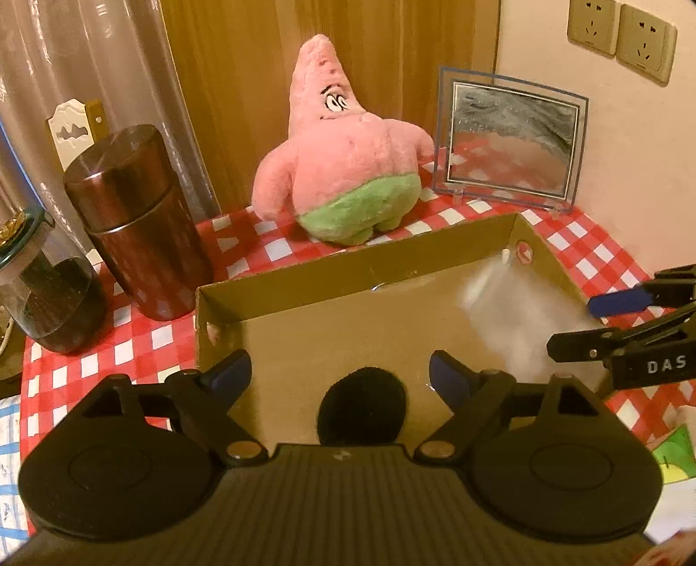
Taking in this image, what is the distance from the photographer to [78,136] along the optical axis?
1.895 ft

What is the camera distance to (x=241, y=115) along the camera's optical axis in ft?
1.174

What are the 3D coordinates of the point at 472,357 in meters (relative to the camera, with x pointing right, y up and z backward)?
(0.114, -0.068, -0.281)

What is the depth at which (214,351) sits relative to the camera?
0.263m

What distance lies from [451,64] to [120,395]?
1.827 ft

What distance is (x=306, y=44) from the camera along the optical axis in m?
0.308

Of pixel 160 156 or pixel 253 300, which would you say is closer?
pixel 160 156

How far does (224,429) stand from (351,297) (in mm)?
267

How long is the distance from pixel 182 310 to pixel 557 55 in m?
0.615

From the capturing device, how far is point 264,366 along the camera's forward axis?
29.0 centimetres

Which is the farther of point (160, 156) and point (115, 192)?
point (160, 156)

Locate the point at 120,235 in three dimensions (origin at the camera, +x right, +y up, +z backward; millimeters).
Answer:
(-205, 42, -244)

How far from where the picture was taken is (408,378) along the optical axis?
276 mm

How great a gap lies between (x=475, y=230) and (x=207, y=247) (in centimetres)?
32.4

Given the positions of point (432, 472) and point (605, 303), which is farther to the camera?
point (605, 303)

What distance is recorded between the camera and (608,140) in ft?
1.053

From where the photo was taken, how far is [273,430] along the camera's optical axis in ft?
0.827

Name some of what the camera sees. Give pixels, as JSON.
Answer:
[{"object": "glass jar", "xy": [48, 296]}]
